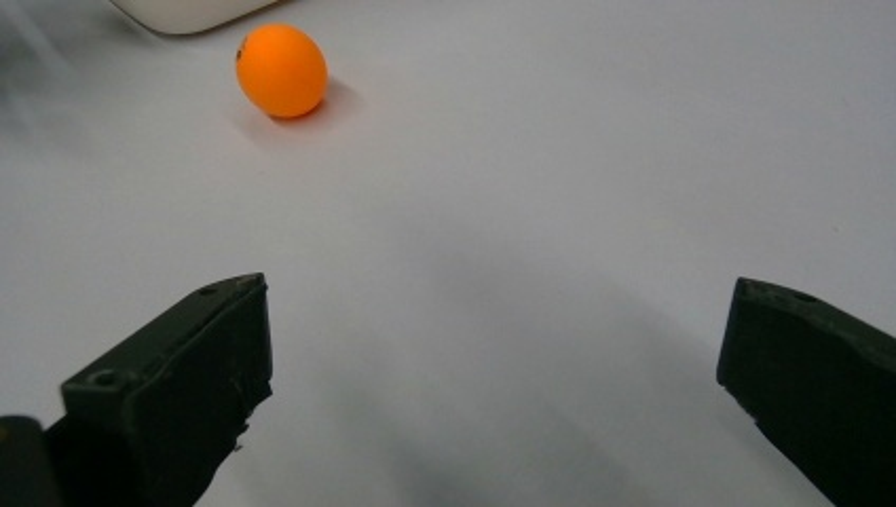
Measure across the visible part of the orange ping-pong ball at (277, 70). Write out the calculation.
Real size ~ 3.8 cm
Endpoints: (237, 70), (326, 70)
Size in pixels = 326 - 237 = 89 px
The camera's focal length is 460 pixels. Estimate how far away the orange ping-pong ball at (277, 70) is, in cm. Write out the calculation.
Distance = focal length * real size / size in pixels = 460 * 3.8 / 89 = 19.6 cm
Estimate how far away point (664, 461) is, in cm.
11.9
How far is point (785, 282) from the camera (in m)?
0.149
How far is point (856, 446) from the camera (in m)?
0.066
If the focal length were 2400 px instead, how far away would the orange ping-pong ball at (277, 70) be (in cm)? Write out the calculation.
Distance = focal length * real size / size in pixels = 2400 * 3.8 / 89 = 102.5 cm
